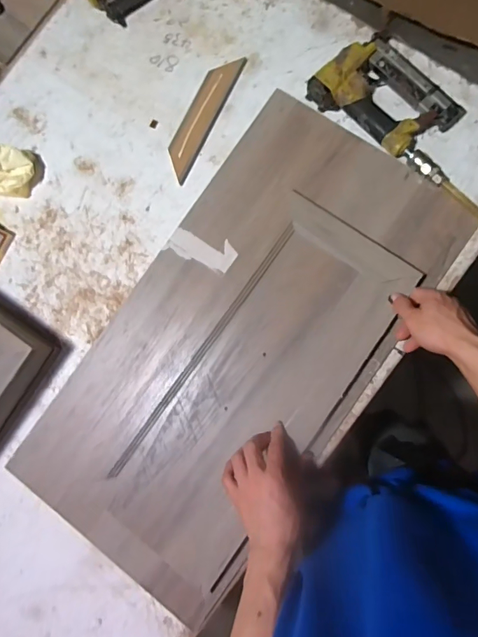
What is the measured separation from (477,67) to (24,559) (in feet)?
5.982

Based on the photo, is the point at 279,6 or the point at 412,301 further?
the point at 279,6

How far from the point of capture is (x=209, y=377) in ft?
1.990

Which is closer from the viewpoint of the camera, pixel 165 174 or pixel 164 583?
pixel 164 583

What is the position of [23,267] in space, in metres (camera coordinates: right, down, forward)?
(-0.350, -0.083, 0.691)

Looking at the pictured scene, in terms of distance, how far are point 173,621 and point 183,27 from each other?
920mm

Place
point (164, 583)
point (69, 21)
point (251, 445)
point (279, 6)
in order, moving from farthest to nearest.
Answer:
point (69, 21) → point (279, 6) → point (164, 583) → point (251, 445)

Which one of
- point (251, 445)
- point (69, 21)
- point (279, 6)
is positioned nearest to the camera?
point (251, 445)

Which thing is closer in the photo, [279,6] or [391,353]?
[391,353]

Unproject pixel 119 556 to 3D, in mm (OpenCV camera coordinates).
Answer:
(-171, 344, 607)

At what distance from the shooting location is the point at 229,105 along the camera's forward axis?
0.656 metres

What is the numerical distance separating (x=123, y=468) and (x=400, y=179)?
0.588m

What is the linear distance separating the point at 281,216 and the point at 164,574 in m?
0.543

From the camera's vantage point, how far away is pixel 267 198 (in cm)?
62.0

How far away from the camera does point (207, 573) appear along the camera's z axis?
22.60 inches

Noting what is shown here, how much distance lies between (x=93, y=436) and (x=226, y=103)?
558mm

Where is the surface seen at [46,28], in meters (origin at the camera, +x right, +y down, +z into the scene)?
(-0.332, -0.504, 0.731)

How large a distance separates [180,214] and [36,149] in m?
0.279

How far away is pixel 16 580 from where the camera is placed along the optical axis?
632 mm

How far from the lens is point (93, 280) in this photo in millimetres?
669

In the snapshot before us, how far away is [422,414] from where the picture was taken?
122.9 centimetres

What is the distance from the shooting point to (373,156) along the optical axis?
610 mm

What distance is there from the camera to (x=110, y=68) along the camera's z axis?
0.698 m
